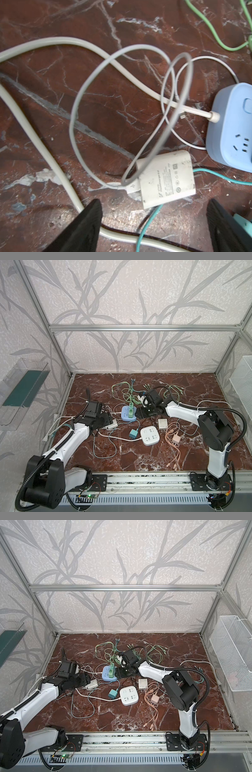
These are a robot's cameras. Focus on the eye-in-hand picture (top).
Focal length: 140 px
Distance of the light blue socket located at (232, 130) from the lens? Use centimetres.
The light blue socket located at (232, 130) sits about 14.7 cm away.
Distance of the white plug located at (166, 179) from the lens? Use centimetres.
The white plug located at (166, 179) sits about 14.6 cm away.
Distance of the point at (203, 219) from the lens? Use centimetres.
The point at (203, 219) sits about 17.6 cm away.
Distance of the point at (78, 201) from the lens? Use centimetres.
The point at (78, 201) sits about 16.0 cm away.
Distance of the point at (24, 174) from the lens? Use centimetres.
The point at (24, 174) sits about 16.2 cm away.
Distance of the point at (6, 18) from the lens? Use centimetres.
The point at (6, 18) sits about 16.4 cm away.
